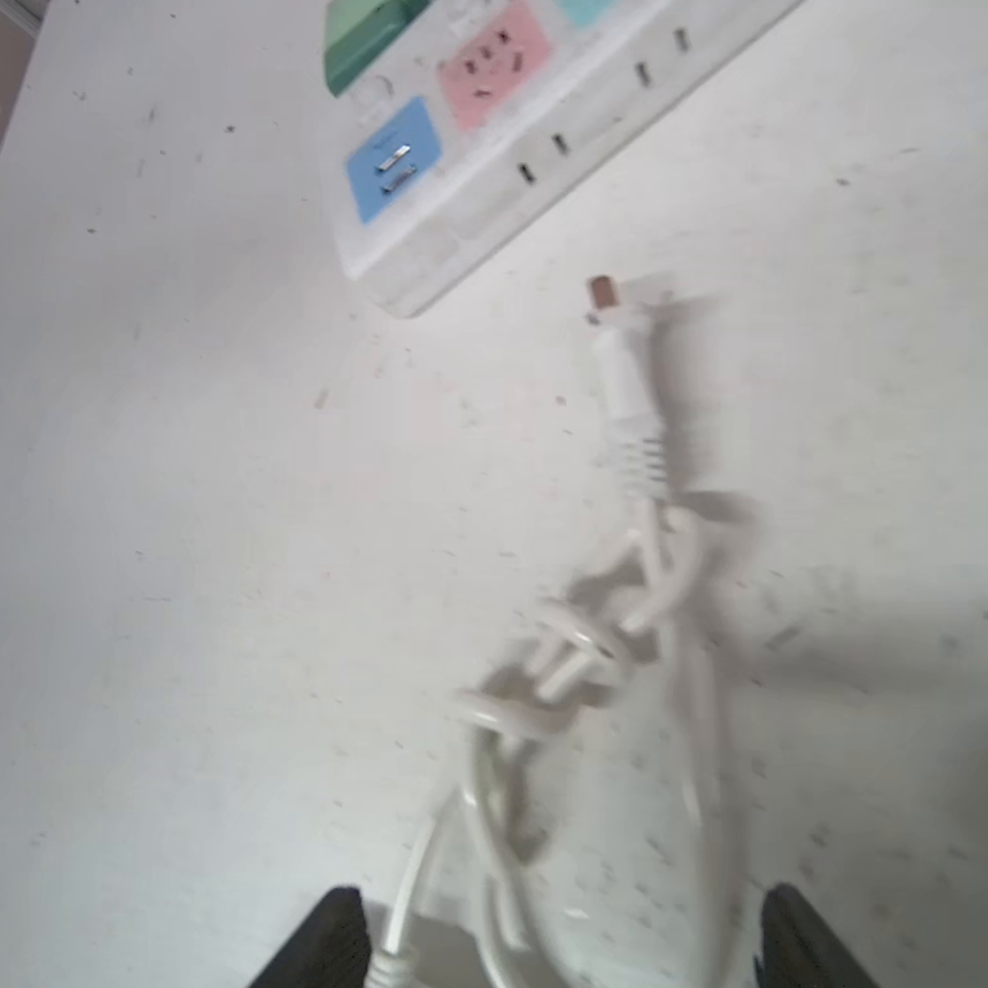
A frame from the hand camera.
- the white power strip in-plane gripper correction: left by 0 centimetres, up by 12 centimetres
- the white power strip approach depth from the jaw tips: 17 centimetres
